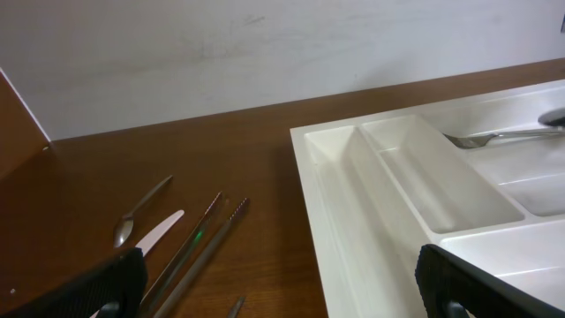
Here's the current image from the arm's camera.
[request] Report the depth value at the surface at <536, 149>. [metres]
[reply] 0.365 m.
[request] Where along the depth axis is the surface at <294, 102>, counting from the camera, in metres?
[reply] 0.609 m.
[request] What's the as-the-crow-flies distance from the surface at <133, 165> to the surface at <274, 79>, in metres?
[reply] 0.315 m.
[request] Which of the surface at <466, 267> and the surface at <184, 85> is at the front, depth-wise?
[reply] The surface at <466, 267>.
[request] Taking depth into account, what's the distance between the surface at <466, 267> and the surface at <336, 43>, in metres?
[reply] 0.550 m.
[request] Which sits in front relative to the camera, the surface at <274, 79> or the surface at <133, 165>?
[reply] The surface at <133, 165>.
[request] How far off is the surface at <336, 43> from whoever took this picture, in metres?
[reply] 0.559 m.
